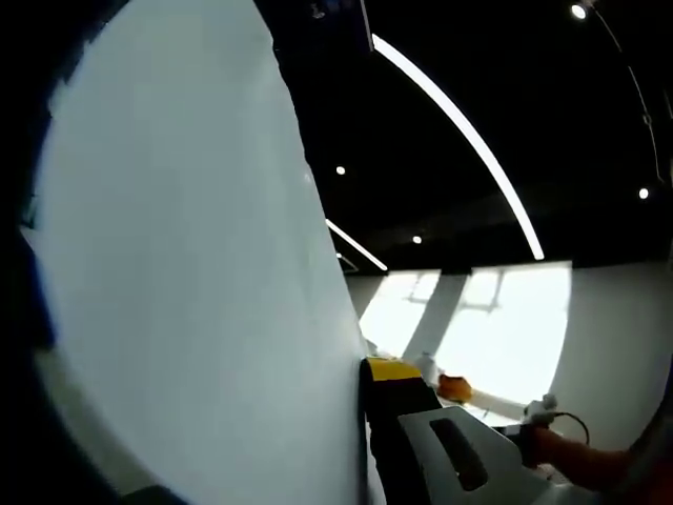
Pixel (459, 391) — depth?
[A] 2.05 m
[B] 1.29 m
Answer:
B
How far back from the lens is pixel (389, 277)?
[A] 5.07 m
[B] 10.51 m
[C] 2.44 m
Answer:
A
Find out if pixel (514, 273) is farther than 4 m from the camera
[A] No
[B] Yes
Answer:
A
